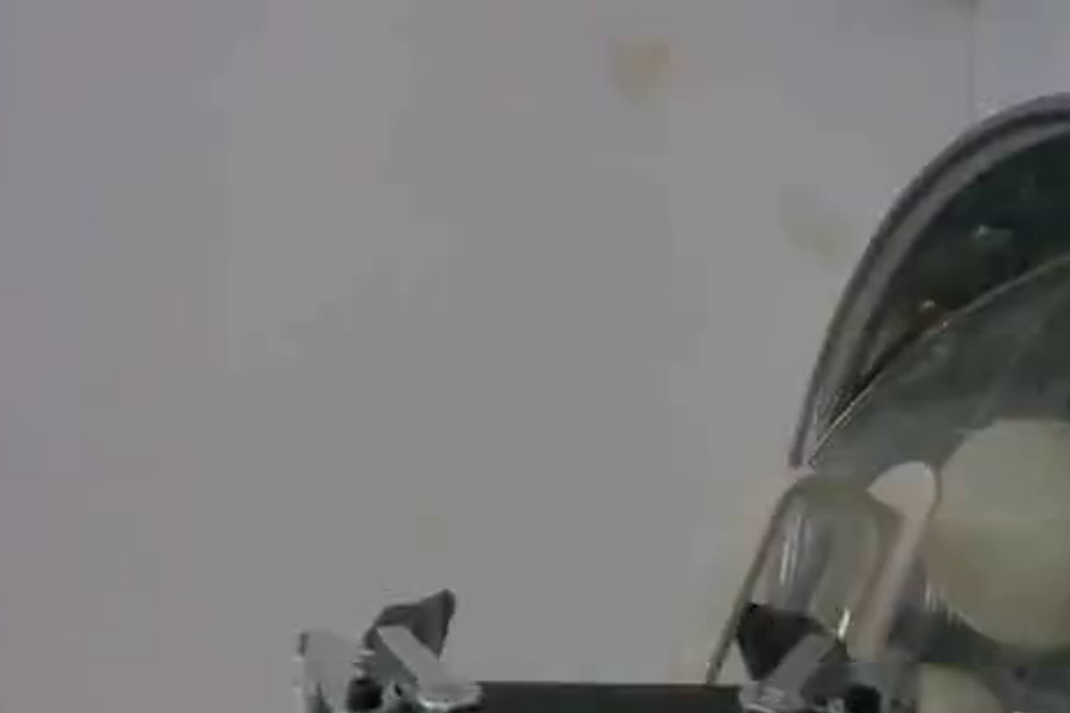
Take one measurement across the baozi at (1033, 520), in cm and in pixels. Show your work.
True span: about 7.6 cm
Edge pixels: (1005, 645), (1056, 421)
Span in pixels = sqrt((1056 - 1005)^2 + (645 - 421)^2) = 230 px
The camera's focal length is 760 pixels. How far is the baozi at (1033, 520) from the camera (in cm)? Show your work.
Distance = focal length * true span / span in pixels = 760 * 7.6 / 230 = 25.1 cm
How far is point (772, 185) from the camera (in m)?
0.68
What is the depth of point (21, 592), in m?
0.57
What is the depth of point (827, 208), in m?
0.67
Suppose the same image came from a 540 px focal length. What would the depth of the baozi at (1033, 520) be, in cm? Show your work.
Distance = focal length * true span / span in pixels = 540 * 7.6 / 230 = 17.8 cm
